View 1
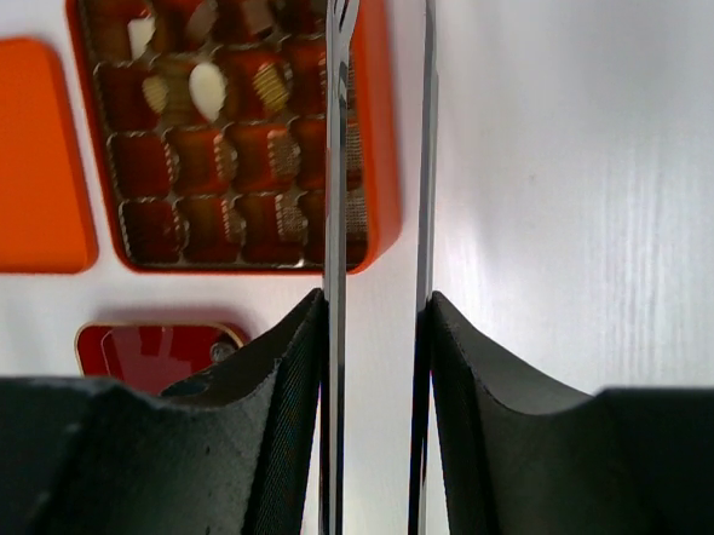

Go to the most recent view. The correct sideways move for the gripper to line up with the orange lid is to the left.
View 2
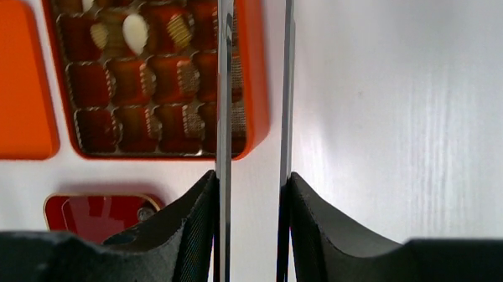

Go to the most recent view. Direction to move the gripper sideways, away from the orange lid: right.
